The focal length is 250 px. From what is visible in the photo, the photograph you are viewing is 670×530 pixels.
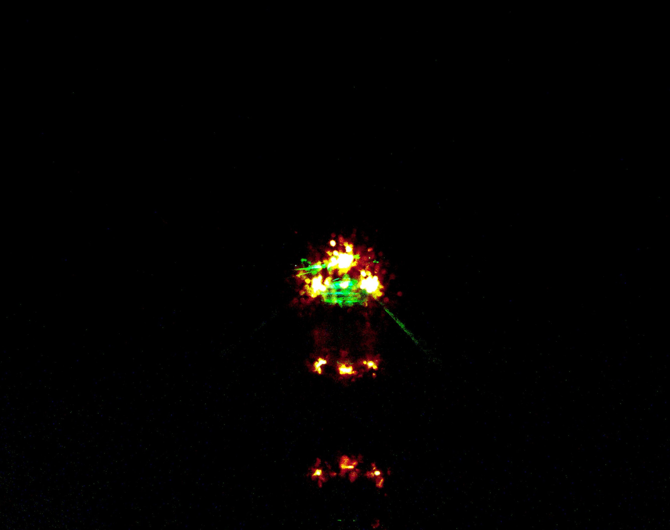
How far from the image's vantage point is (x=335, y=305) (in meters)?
7.35

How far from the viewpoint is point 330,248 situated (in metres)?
7.39

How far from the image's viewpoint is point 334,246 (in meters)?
7.37

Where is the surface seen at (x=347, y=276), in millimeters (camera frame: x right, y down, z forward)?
(228, 374, 7354)

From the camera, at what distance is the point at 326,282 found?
735cm

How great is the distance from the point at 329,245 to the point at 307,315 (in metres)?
2.15

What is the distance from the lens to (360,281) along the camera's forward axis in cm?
735

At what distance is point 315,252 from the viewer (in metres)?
7.39

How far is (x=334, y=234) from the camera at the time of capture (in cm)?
733

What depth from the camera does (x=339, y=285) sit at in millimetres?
7348

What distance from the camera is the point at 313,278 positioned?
742 centimetres

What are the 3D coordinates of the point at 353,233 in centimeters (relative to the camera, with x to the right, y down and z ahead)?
(42, -86, 739)

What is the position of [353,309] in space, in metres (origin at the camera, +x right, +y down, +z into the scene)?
(0.41, 1.33, 7.37)

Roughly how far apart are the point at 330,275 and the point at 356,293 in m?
0.92
